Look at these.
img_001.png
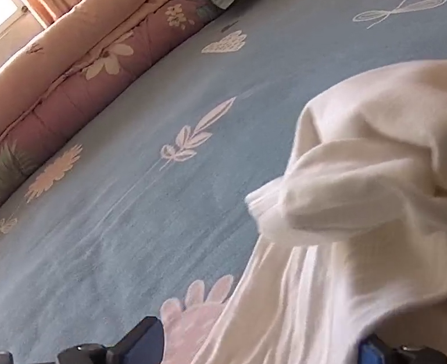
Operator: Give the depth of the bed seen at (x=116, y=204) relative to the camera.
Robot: 51.7 centimeters
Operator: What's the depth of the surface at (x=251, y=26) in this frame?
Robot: 73.5 centimeters
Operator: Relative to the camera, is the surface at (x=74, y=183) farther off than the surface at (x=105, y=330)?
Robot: yep
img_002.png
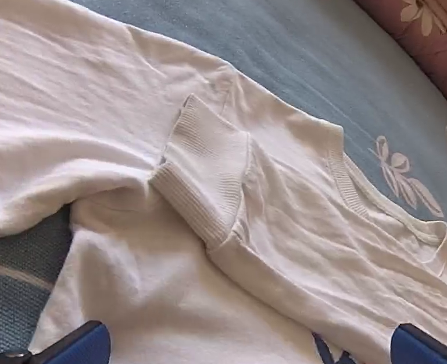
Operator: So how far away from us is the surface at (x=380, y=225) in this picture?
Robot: 31.9 centimeters
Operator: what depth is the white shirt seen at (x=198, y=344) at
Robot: 16.5 centimeters
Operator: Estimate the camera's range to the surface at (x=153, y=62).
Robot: 24.7 centimeters
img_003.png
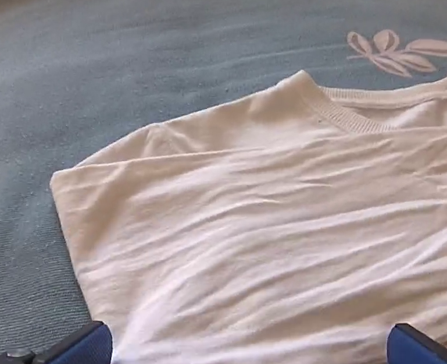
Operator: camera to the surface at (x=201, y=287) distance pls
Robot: 17.3 centimeters
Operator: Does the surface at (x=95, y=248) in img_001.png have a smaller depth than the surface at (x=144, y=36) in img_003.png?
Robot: nope
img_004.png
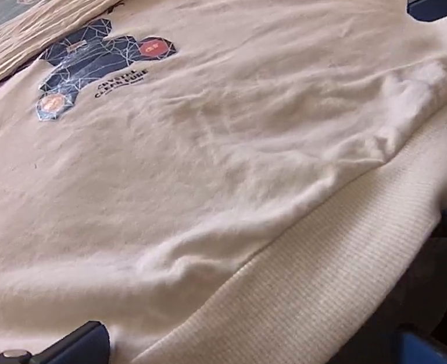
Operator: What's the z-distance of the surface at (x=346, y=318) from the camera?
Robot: 13.6 centimeters
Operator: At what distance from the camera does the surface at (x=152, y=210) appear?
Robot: 19.5 centimeters
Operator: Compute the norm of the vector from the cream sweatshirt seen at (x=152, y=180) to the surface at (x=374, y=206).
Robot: 10.4 centimeters
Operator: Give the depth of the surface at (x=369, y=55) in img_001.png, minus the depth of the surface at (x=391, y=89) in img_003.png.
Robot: 13.8 centimeters
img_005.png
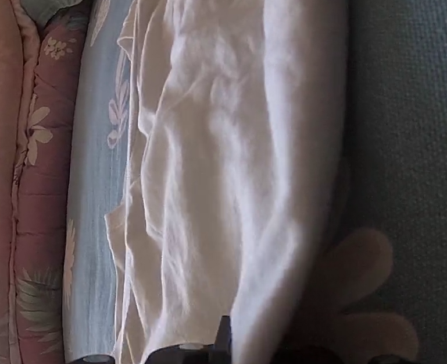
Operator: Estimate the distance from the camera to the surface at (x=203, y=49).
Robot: 18.0 centimeters
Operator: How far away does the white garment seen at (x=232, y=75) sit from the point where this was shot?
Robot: 16.5 centimeters
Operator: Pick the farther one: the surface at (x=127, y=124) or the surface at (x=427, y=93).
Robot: the surface at (x=127, y=124)
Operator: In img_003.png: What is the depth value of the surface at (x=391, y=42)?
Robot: 35.0 centimeters
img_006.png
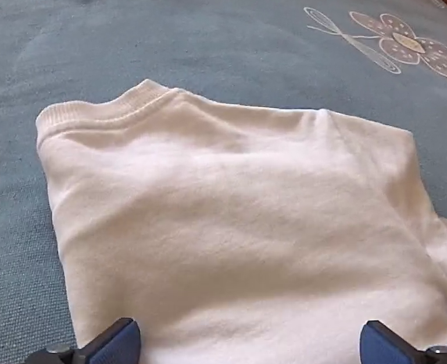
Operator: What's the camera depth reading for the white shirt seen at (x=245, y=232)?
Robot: 18.9 centimeters
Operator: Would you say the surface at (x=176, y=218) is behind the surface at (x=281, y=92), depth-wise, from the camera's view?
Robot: nope
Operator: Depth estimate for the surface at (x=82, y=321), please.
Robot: 15.1 centimeters
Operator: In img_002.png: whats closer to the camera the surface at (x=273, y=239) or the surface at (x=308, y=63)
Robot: the surface at (x=273, y=239)
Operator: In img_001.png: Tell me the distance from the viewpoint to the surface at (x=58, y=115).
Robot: 89.8 centimeters
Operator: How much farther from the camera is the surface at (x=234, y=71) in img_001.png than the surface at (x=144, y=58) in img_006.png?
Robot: 30.2 centimeters
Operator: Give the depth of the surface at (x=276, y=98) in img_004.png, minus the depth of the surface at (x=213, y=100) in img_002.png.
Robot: -3.5 centimeters
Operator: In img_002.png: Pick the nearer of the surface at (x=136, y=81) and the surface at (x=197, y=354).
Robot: the surface at (x=197, y=354)
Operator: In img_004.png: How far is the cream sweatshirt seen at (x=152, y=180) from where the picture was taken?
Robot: 20.7 centimeters
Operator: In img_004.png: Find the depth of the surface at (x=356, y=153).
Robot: 18.4 centimeters
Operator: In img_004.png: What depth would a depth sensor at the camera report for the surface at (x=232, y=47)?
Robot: 27.3 centimeters
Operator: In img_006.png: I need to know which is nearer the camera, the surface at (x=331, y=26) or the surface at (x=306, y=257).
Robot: the surface at (x=306, y=257)
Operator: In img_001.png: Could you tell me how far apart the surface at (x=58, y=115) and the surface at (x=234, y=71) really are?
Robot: 47.3 centimeters
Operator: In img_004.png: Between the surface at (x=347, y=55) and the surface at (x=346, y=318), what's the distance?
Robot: 16.6 centimeters
